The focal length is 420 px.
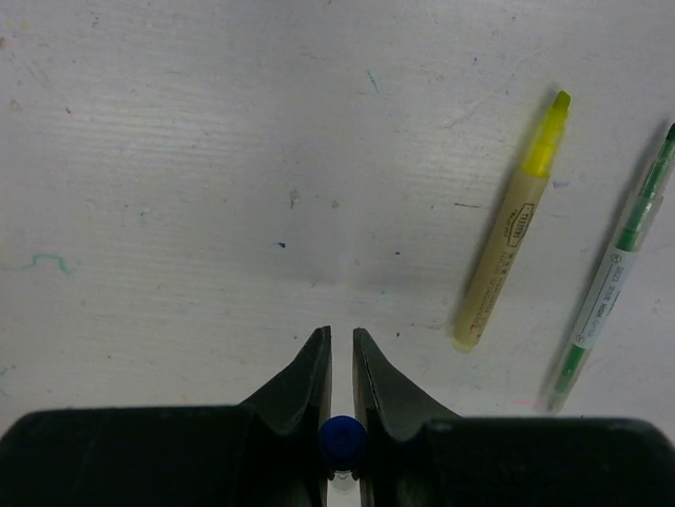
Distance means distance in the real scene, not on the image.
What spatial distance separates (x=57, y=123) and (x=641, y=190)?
0.201 meters

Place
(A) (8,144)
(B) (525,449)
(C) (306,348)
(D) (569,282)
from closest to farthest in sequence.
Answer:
(B) (525,449) → (C) (306,348) → (A) (8,144) → (D) (569,282)

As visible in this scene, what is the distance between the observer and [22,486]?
31 mm

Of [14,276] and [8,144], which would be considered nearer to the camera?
[8,144]

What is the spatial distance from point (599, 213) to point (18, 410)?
0.295 metres

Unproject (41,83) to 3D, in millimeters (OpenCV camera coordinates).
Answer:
(-98, -57, 132)

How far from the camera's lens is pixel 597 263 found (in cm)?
16.3

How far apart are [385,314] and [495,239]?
0.056m

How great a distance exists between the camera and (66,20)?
0.122m

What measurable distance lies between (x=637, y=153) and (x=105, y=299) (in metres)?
0.213

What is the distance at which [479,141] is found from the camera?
0.138m

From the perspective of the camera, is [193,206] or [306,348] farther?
[193,206]

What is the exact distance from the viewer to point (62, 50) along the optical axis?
0.415 feet

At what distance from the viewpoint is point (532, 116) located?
0.133 m

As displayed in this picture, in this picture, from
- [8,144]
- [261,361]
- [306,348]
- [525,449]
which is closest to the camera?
[525,449]

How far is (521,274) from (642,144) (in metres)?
0.060

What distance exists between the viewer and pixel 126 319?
18.4 centimetres

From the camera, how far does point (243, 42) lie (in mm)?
124

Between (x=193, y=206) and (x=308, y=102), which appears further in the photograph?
(x=193, y=206)

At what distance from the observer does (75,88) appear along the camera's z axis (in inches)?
5.21

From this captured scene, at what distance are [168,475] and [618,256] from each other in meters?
0.169

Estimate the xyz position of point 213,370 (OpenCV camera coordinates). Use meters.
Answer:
(-0.064, 0.053, 0.200)

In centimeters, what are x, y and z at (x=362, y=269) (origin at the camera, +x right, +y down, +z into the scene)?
(0.7, 0.4, 16.7)
